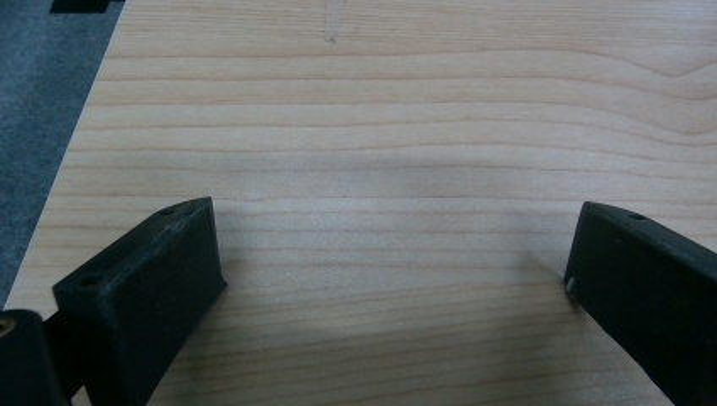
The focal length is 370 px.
In this photo, of the spot at pixel (650, 83) and the spot at pixel (190, 378), the more distant one is the spot at pixel (650, 83).
In this photo, of the spot at pixel (421, 68) and the spot at pixel (513, 212), the more distant one is the spot at pixel (421, 68).
From the lens, the spot at pixel (217, 200) is about 107 millimeters away.
Seen from the camera, the spot at pixel (440, 313) lies at a depth of 95 millimeters.
From where the picture was taken, the spot at pixel (377, 315) is about 95 millimeters away.
The spot at pixel (190, 378) lies at a distance from the spot at pixel (421, 68) of about 117 millimeters.
Straight-line distance, the spot at pixel (217, 200) to the spot at pixel (513, 212): 87 millimeters.
